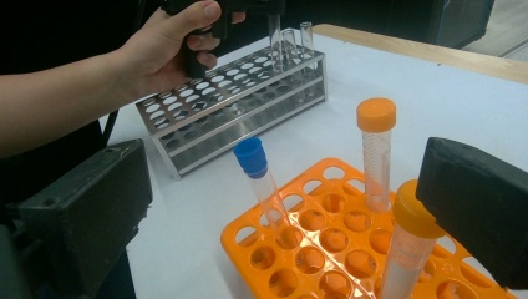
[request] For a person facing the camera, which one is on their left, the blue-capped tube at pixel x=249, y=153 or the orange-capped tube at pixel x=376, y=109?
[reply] The orange-capped tube.
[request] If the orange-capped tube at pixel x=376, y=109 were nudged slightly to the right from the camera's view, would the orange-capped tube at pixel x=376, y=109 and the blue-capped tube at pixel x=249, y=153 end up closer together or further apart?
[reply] Further apart.
